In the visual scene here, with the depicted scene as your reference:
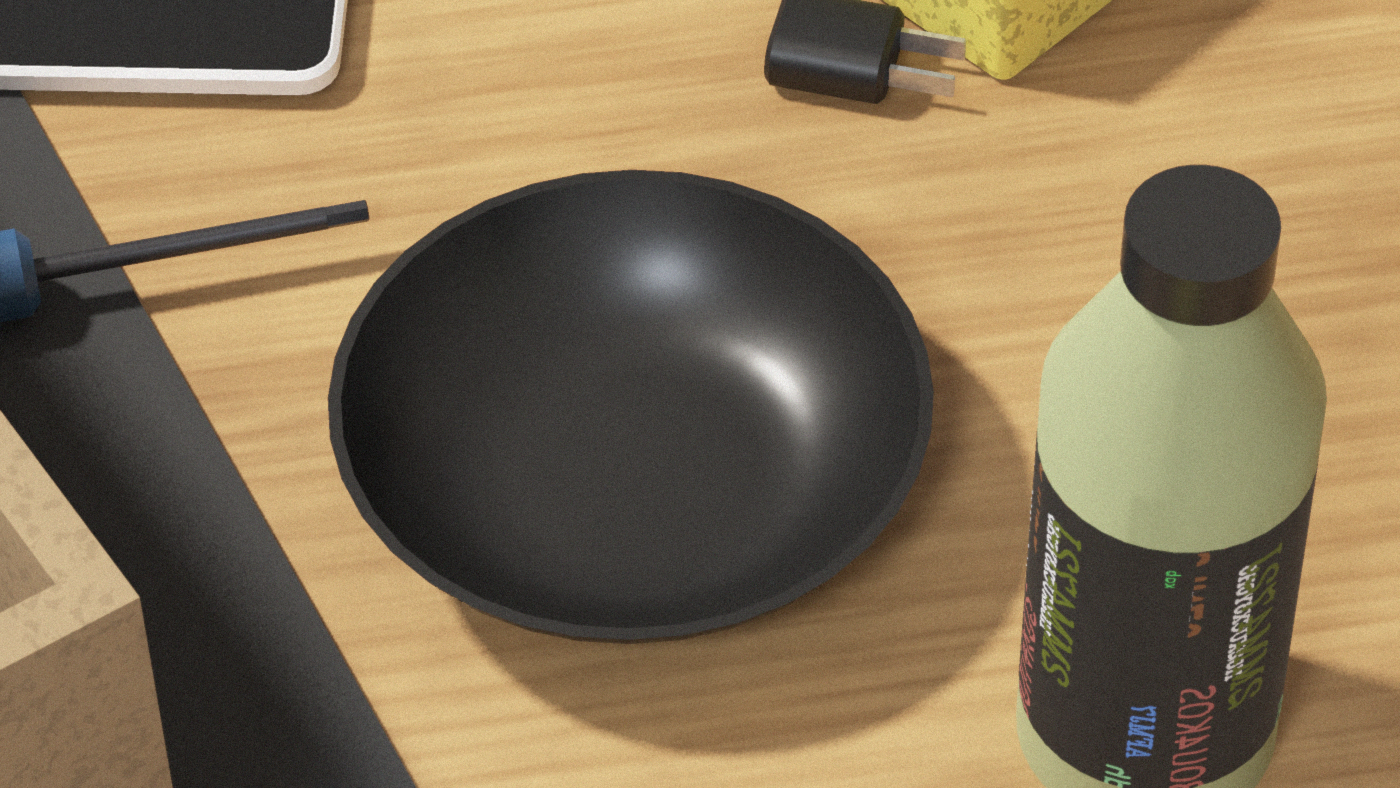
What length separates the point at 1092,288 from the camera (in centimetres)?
108.8

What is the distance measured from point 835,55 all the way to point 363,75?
117 millimetres

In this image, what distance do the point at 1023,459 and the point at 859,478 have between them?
4.4 cm

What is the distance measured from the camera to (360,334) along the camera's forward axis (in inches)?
41.04

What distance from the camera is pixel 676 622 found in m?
1.011

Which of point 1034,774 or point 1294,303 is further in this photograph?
point 1294,303

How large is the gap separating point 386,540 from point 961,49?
21.4cm

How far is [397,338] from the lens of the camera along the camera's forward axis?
41.43 inches

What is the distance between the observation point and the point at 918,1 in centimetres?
113.4

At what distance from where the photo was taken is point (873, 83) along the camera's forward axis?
1.116 metres

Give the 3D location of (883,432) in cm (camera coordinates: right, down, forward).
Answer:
(4.1, 0.9, 103.8)

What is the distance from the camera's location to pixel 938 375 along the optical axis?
1072mm

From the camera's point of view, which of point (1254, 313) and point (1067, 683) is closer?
point (1254, 313)

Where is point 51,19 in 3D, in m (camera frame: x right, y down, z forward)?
(-0.160, -0.092, 1.133)

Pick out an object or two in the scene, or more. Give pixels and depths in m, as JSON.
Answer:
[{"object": "bowl", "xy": [630, 405], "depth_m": 1.062}]

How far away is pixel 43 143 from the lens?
1.118 metres

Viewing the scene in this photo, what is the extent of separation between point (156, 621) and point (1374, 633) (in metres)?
0.271
